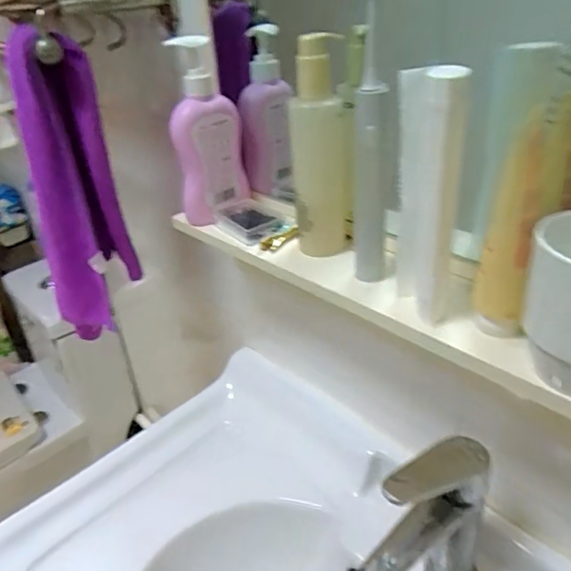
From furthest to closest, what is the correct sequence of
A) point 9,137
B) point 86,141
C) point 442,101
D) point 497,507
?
point 9,137 → point 86,141 → point 497,507 → point 442,101

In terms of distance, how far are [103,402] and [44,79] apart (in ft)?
3.969

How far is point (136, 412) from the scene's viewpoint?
5.074 feet

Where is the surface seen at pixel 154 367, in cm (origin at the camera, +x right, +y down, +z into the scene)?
(-38.9, 24.3, 149.5)

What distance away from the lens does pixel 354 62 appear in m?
0.495

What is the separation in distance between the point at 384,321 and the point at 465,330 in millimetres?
62

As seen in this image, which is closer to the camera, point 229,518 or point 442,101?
point 442,101

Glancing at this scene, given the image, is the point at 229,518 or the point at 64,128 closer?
the point at 64,128

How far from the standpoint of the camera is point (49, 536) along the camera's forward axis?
636mm

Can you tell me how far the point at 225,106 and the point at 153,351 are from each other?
104.7 cm

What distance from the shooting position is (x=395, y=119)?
36.8 cm

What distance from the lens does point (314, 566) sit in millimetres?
608

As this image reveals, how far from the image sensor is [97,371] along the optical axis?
156.1cm

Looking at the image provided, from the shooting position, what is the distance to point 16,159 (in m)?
1.895

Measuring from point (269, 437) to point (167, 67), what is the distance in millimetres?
622

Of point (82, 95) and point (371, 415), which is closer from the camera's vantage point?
point (82, 95)

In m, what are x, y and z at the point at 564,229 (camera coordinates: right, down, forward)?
(0.180, -0.036, 0.325)

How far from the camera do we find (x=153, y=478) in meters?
0.706

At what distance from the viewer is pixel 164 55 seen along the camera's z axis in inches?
32.11

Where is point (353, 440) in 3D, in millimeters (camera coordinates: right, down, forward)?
(87, 199, 655)

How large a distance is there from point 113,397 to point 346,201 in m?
1.284

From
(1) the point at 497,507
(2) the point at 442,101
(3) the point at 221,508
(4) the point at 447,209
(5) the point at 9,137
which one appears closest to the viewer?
(2) the point at 442,101

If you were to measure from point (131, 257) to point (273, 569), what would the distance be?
44.6 centimetres
